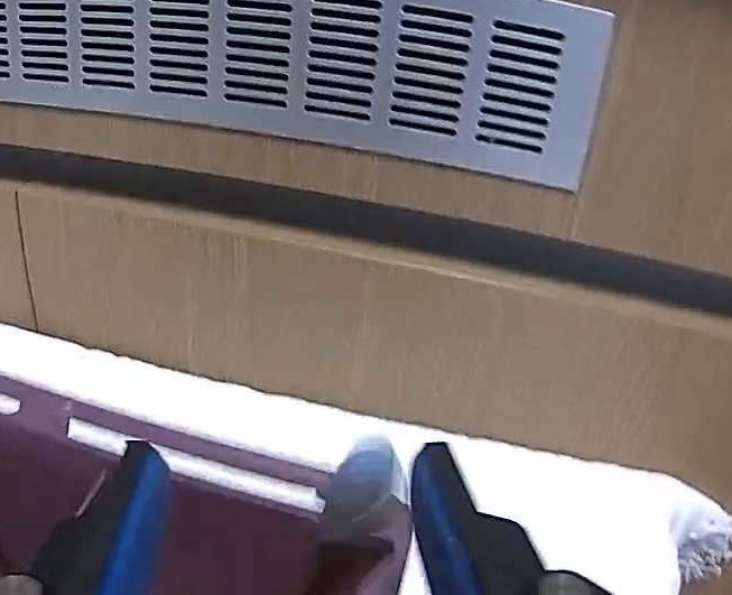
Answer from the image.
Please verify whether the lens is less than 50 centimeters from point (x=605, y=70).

yes

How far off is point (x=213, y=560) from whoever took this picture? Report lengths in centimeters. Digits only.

20.6

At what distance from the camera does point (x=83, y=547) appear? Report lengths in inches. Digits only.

3.4

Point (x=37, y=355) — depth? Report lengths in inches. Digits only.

14.7

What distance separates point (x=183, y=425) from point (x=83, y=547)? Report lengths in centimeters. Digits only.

27.3

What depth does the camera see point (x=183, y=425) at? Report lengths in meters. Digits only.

0.351

